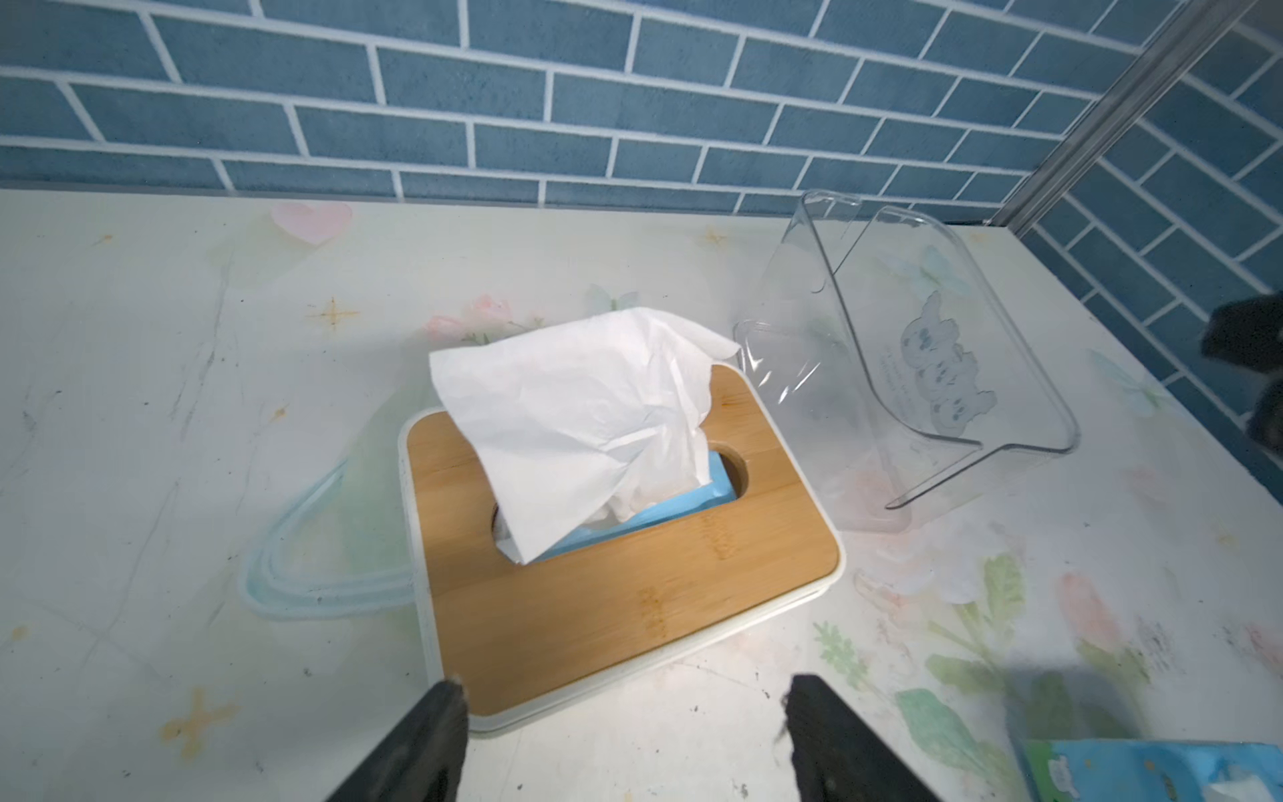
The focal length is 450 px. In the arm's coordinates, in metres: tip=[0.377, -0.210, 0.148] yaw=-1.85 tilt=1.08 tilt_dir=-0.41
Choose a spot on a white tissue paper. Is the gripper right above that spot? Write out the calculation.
White tissue paper: pixel (577, 405)
Spot straight below the gripper: (557, 724)
Gap right in the picture ≈ -0.014 m (as if seen from straight overhead; perspective puts the point's pixel right of the landing spot)
Gap up in the picture ≈ 0.067 m
Picture right, in the arm's axes = (cos(yaw), sin(yaw)) = (cos(-1.85), sin(-1.85)) = (-0.276, -0.961)
Picture up, in the arm's axes = (-sin(yaw), cos(yaw)) = (0.961, -0.276)
Move = gap right × picture right + gap up × picture up = -0.014 × (-0.276, -0.961) + 0.067 × (0.961, -0.276) = (0.068, -0.005) m
Goal = tip + move = (0.377, -0.210) + (0.068, -0.005) = (0.445, -0.215) m
Distance to move = √(0.068² + (-0.005)²) = 0.068 m
Lined up (within 0.02 m)? 0.068 ≥ 0.02, so no
